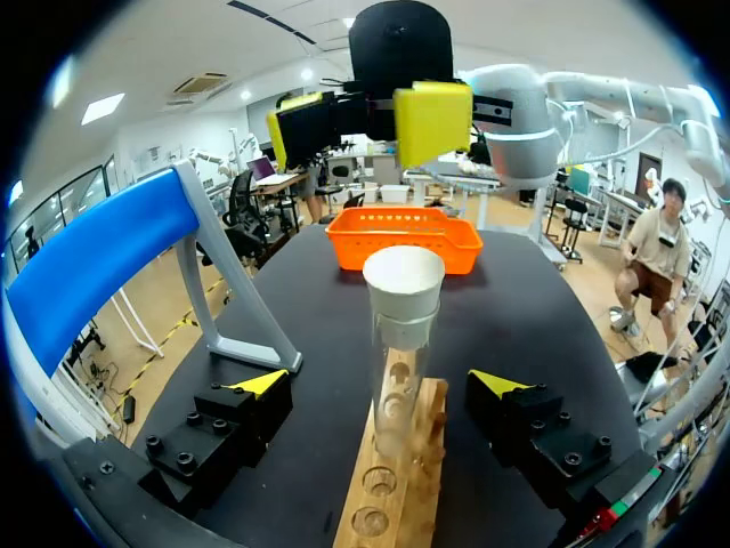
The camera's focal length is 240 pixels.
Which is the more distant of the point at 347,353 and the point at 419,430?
the point at 347,353
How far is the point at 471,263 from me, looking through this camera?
approx. 43.4 cm
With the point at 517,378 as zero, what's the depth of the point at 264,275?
approx. 23.2 cm
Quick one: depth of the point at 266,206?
approx. 277.1 cm
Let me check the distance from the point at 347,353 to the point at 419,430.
approx. 14.5 cm
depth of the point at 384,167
approx. 342.8 cm
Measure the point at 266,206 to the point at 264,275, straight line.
approx. 275.7 cm
